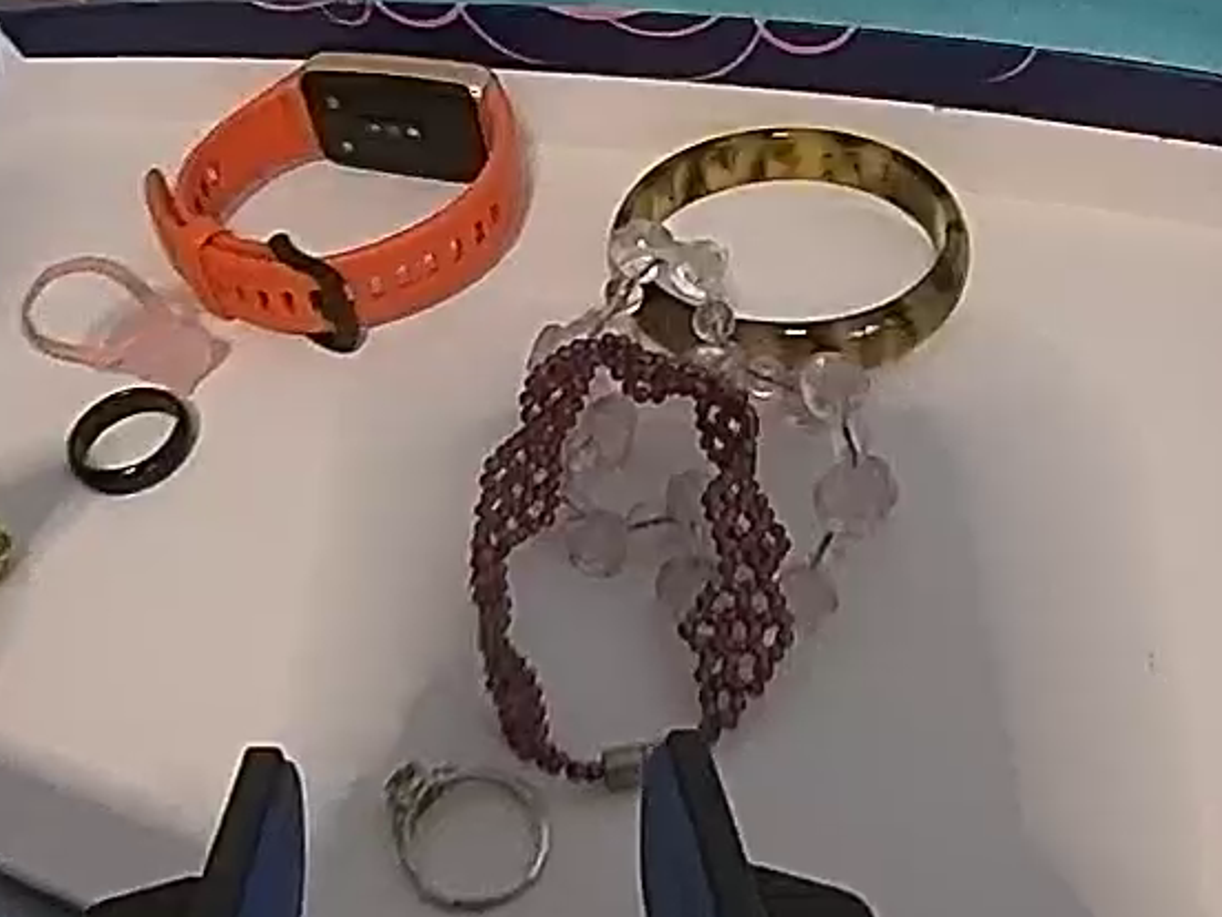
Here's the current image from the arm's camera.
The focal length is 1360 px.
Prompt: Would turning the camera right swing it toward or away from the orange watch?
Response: Away from

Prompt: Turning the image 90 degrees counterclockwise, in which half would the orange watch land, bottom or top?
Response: Bottom

